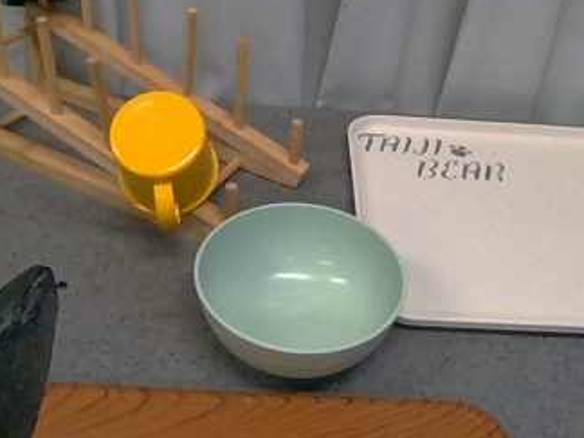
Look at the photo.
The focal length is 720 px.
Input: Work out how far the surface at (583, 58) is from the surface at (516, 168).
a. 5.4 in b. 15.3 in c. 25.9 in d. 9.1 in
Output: a. 5.4 in
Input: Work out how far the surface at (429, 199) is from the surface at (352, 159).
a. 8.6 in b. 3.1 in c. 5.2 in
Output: b. 3.1 in
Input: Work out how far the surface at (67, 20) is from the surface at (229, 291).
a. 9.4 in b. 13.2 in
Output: b. 13.2 in
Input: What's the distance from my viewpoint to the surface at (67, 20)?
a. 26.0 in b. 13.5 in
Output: a. 26.0 in
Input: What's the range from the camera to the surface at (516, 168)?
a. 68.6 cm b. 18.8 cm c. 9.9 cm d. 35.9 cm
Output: a. 68.6 cm
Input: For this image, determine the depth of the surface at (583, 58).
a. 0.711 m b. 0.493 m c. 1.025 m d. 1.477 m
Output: a. 0.711 m
